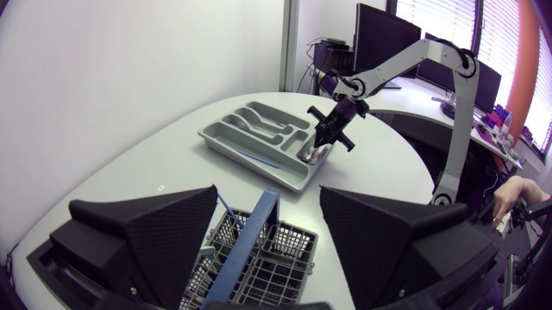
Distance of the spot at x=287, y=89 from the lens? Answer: 1010 millimetres
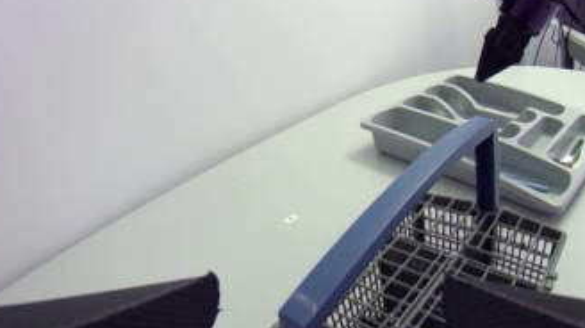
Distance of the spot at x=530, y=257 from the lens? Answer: 263 millimetres
